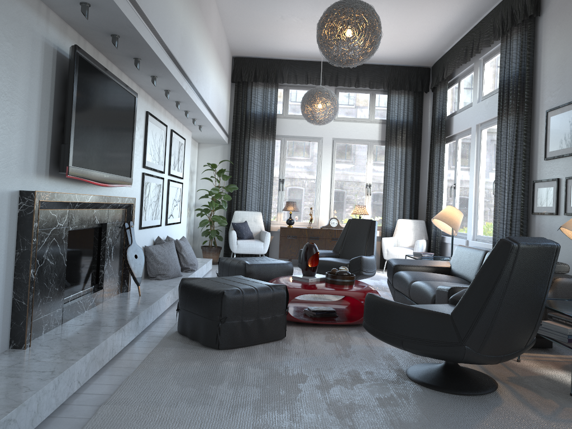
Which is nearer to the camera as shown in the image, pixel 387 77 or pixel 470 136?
pixel 470 136

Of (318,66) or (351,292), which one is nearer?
(351,292)

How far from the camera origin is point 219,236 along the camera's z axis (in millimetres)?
7458

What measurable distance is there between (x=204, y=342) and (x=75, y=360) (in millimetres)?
955

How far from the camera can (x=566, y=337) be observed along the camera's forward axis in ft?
8.70

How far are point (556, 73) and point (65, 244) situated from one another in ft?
14.1

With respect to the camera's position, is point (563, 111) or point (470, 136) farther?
point (470, 136)

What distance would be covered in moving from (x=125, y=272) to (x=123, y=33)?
6.33 feet

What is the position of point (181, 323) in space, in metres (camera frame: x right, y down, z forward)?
(-0.70, 0.87, 3.33)

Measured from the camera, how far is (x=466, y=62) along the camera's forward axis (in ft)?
22.2

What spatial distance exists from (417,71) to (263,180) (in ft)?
9.93

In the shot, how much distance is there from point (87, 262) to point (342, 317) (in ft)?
6.74

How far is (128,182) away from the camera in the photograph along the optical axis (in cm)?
371

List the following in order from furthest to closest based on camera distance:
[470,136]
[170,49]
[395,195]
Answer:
[395,195] > [470,136] > [170,49]

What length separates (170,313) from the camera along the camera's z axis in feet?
13.2

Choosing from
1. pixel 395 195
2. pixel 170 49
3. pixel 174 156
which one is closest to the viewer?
pixel 170 49

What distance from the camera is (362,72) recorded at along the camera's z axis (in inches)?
313

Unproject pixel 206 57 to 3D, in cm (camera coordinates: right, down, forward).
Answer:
(-87, -150, 542)

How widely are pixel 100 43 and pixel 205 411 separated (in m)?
2.32

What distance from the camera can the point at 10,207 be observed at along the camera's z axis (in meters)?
2.33

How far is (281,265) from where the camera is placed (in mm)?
4818

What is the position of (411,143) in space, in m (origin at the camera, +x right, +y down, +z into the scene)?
(2.04, -0.83, 8.00)

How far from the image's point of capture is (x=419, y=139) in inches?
315
